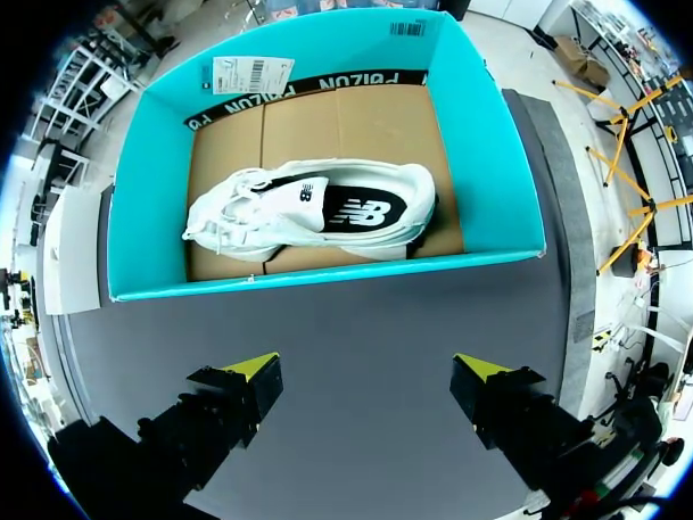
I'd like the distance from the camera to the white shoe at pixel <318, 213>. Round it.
around 0.20 metres
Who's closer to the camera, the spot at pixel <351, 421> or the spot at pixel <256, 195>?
the spot at pixel <256, 195>
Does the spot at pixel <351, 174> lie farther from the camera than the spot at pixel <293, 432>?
no
